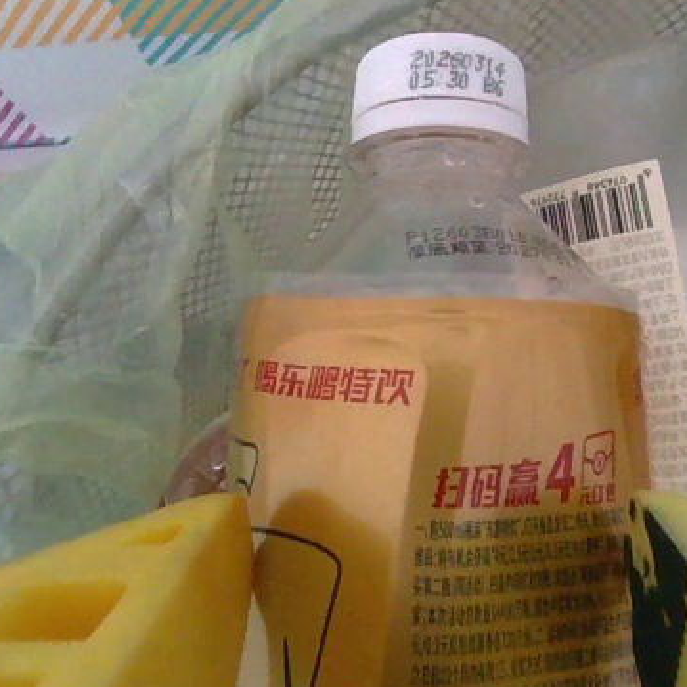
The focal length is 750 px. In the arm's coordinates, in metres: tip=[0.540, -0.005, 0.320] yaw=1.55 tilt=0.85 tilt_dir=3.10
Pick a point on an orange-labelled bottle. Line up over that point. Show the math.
Orange-labelled bottle: pixel (435, 420)
Spot straight below the gripper: (437, 533)
Gap right in the image ~ 0.000 m
Gap up in the image ~ 0.012 m
Image right, in the arm's axes = (cos(yaw), sin(yaw)) = (cos(1.55), sin(1.55)) = (0.021, 1.000)
Image up, in the arm's axes = (-sin(yaw), cos(yaw)) = (-1.000, 0.021)
Move = gap right * image right + gap up * image up = 0.000 * (0.021, 1.000) + 0.012 * (-1.000, 0.021) = (-0.012, 0.000) m
Target = tip + move = (0.540, -0.005) + (-0.012, 0.000) = (0.528, -0.005) m
Length of the move = sqrt((-0.012)**2 + 0.000**2) = 0.012 m
Lined up to begin with (within 0.02 m)? 0.012 < 0.02, so yes
